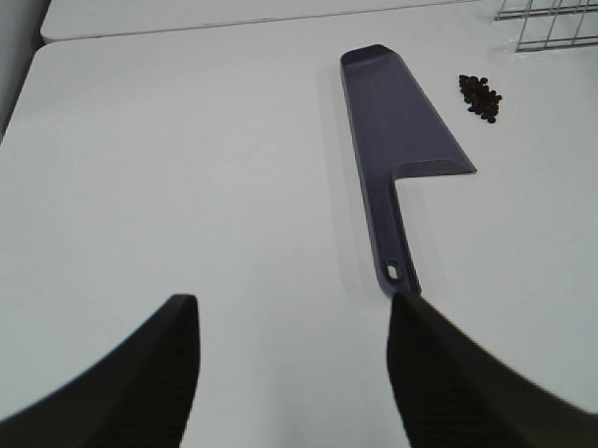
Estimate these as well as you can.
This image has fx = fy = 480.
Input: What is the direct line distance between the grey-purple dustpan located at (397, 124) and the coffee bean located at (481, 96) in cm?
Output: 10.1 cm.
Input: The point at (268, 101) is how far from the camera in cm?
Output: 56.0 cm.
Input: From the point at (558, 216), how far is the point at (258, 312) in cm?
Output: 28.8 cm.
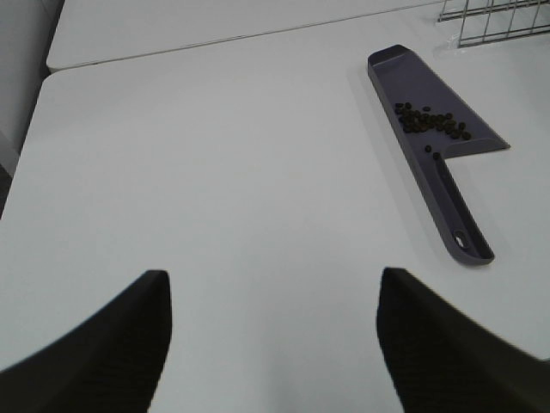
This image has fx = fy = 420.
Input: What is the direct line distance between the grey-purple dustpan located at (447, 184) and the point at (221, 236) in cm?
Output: 24.3 cm.
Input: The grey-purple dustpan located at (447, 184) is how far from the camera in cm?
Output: 44.6 cm.
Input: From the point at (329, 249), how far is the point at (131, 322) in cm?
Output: 34.4 cm.
